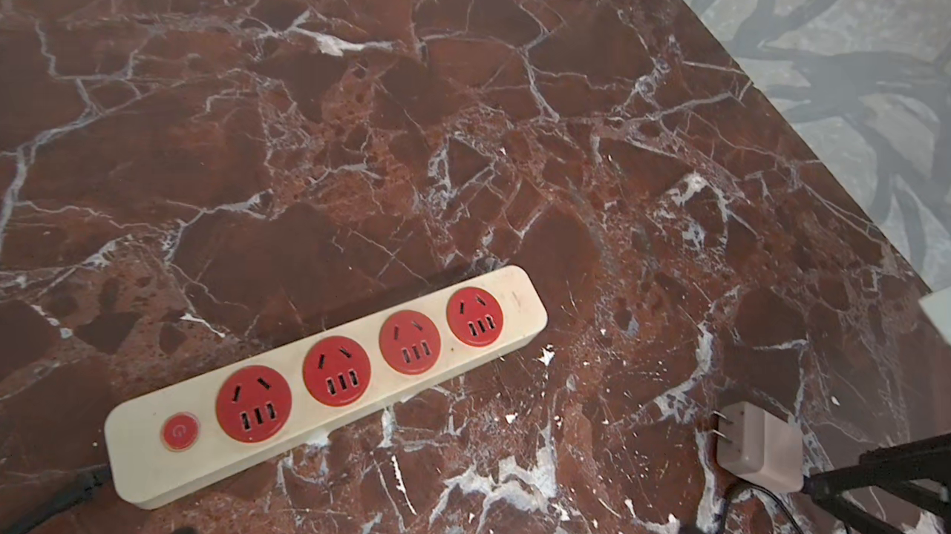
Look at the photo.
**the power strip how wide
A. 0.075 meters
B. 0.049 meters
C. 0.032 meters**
B

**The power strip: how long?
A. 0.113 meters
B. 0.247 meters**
B

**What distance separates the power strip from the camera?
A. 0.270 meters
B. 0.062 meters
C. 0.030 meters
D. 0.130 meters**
A

